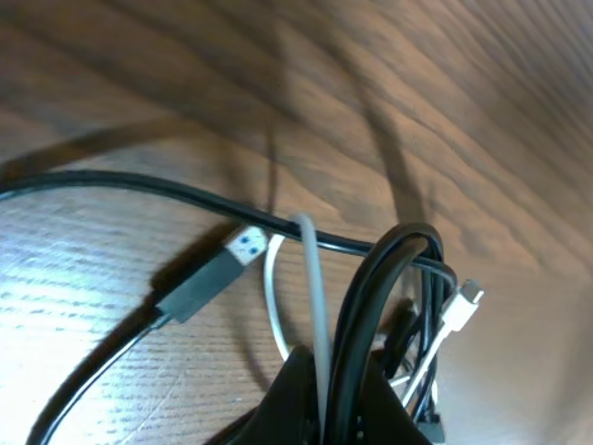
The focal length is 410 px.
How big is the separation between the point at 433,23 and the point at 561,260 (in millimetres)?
214

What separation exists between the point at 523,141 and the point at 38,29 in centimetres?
20.4

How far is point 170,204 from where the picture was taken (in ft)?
0.42

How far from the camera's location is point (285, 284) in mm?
161

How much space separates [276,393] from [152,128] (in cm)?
8.1

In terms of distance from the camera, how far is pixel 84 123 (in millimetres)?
109

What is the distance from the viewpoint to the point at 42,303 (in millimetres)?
120

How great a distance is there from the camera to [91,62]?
0.10 meters

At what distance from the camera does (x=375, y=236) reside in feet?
0.57

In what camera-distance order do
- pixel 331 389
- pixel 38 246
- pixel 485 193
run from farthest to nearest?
1. pixel 485 193
2. pixel 38 246
3. pixel 331 389

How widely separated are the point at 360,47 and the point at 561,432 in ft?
1.68

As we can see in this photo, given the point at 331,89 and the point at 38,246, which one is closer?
the point at 38,246

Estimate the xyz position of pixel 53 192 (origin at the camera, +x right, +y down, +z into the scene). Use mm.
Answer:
(-62, -8, 111)

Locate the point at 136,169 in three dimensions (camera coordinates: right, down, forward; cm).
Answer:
(-4.4, -1.5, 11.9)

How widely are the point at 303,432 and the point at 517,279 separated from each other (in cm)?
23.5

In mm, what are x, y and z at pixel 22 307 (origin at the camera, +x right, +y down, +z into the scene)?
(-75, 23, 118)

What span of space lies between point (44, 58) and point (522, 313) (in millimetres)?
297

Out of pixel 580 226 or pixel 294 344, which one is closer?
pixel 294 344

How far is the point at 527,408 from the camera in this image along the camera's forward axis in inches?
13.92

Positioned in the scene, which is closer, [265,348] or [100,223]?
[100,223]

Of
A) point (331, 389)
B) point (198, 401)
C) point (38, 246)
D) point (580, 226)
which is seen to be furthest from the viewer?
point (580, 226)

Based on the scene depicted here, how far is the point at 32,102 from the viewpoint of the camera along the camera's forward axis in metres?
0.10

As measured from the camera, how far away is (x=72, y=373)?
13.3cm
